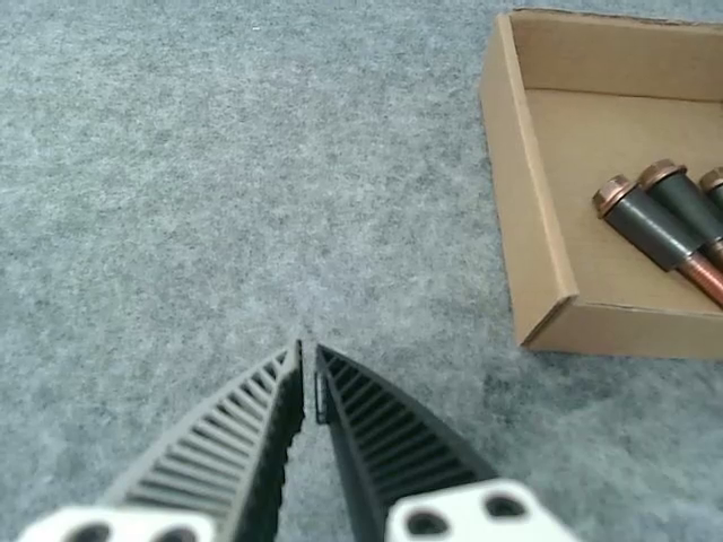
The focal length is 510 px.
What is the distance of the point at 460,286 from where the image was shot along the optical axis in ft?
0.663

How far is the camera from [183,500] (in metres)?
0.080

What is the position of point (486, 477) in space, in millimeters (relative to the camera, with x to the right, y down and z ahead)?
(20, 32, 83)

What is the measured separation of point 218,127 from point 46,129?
7.7 cm

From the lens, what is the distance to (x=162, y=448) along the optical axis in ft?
0.295

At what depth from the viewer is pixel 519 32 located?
24.7 centimetres

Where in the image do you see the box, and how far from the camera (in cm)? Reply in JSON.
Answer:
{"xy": [514, 191], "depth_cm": 20.3}

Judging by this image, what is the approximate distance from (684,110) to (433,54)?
13.7 cm

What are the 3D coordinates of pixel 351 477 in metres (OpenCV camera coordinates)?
(-0.002, 0.037, 0.093)

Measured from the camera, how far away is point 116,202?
214 mm

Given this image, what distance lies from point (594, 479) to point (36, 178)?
247mm

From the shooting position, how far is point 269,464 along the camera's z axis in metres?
0.094

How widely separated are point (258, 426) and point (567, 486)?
122mm

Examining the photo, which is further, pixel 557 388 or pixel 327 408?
pixel 557 388

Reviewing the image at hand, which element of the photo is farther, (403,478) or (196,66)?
(196,66)

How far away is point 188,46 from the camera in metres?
0.263

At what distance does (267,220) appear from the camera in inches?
8.35

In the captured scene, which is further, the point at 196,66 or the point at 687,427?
the point at 196,66
